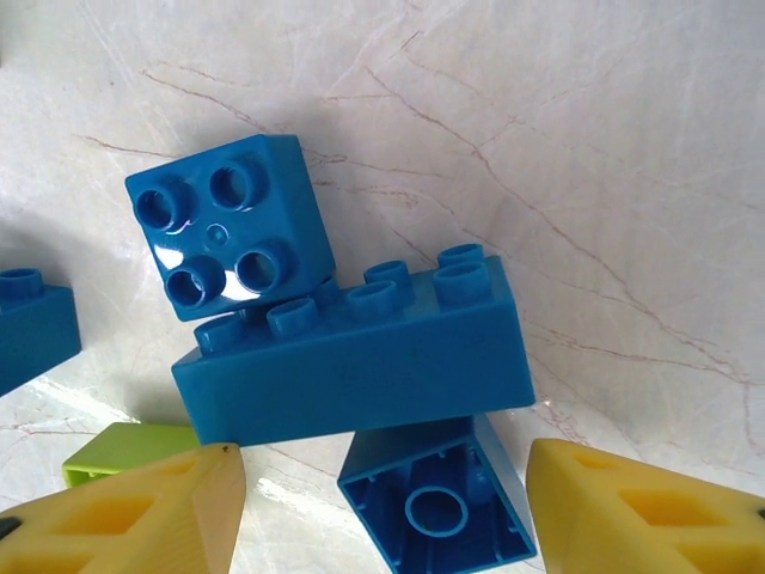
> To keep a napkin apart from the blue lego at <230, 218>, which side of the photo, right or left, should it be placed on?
right
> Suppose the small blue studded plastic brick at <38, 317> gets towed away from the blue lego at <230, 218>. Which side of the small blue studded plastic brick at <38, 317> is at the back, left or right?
right
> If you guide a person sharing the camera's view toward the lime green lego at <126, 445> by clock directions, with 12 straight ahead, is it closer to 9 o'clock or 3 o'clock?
9 o'clock
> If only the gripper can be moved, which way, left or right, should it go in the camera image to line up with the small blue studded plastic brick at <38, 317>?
left
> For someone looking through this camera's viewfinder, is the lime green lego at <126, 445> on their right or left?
left
